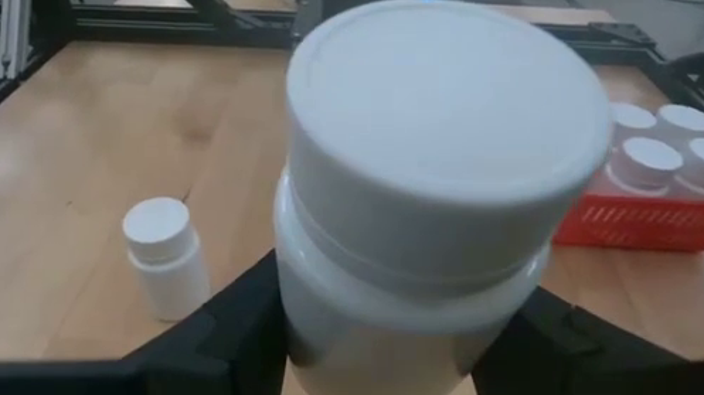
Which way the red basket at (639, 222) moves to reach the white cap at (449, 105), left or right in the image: left.
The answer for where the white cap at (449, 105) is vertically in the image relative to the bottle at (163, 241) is up.
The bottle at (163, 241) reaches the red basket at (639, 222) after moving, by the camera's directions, 300 mm to the right, 8 mm up and 68 mm forward.
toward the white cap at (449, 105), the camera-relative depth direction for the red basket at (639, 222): closer
